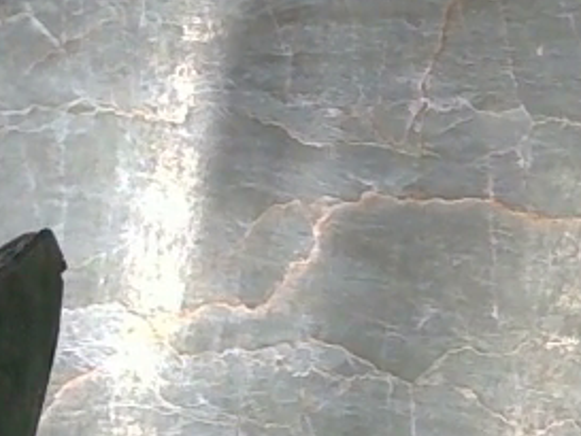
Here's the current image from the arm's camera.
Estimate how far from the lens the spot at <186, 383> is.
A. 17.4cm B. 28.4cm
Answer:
B
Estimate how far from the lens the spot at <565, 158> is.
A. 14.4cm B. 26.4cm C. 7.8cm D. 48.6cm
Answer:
B
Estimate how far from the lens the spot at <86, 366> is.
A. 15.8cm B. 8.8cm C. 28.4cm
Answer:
C
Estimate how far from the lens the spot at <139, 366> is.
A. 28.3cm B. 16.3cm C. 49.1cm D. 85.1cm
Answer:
A
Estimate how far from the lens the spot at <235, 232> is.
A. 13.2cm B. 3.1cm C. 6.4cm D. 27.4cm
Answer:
D
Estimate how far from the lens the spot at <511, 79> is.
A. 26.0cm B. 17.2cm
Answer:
A
